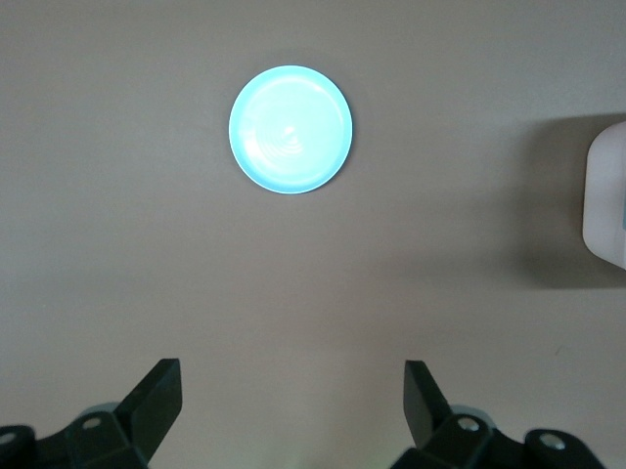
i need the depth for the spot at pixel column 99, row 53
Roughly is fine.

583 mm

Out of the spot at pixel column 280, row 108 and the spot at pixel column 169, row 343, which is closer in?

The spot at pixel column 280, row 108

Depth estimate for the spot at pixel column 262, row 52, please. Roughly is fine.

562 mm

